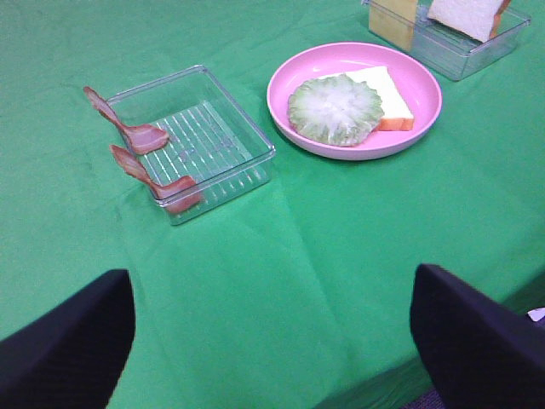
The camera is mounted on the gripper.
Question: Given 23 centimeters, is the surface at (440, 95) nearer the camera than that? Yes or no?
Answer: no

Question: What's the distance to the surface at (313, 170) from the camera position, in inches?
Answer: 18.7 inches

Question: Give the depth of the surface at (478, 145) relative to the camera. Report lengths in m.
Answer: 0.487 meters

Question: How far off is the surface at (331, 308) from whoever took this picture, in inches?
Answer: 14.6 inches

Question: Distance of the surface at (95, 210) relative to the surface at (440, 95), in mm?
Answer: 414 millimeters

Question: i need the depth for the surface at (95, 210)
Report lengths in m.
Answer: 0.457 meters

